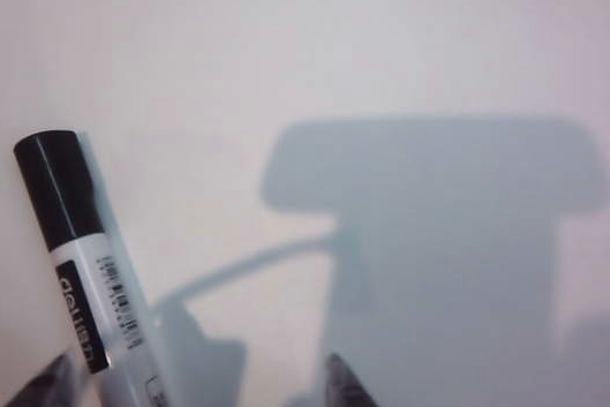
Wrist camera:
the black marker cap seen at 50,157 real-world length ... 30 mm
